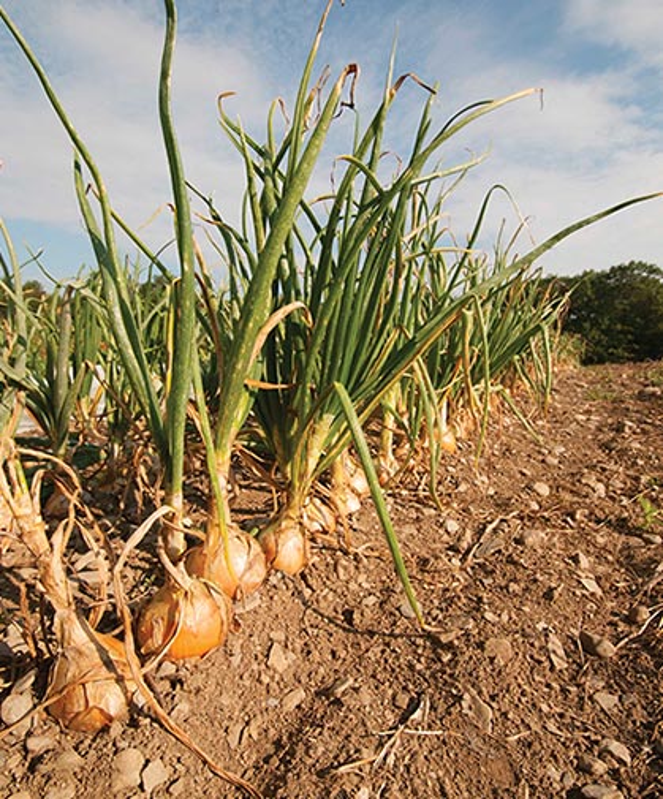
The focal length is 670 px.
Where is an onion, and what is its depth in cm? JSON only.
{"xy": [89, 681], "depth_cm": 51.5}
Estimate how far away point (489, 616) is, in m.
0.666
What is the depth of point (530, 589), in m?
0.714
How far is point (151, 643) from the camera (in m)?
0.560
